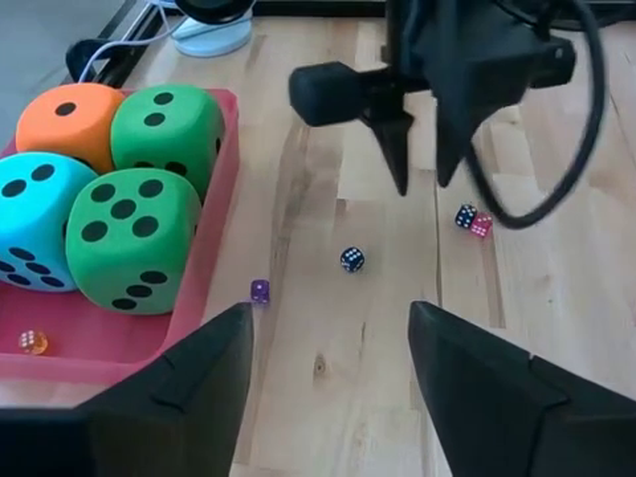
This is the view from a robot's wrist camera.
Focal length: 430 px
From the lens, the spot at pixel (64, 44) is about 221.8 centimetres away.
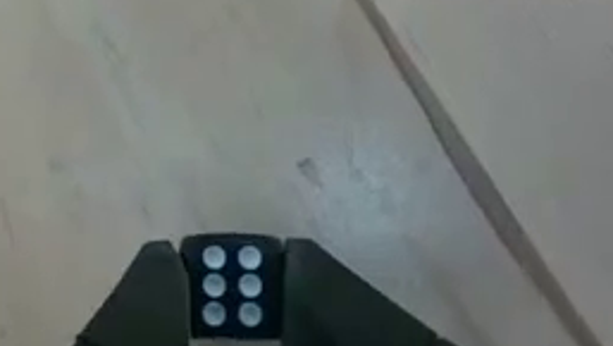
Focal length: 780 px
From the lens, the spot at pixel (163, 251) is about 10.2 centimetres away.
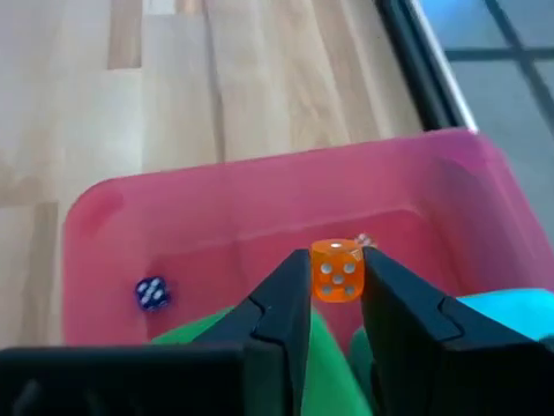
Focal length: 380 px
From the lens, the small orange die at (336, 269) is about 9.8 centimetres away.
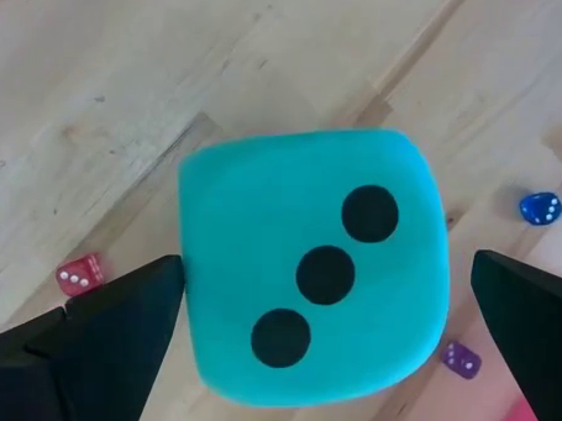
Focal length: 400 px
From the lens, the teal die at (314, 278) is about 11.2 centimetres away.
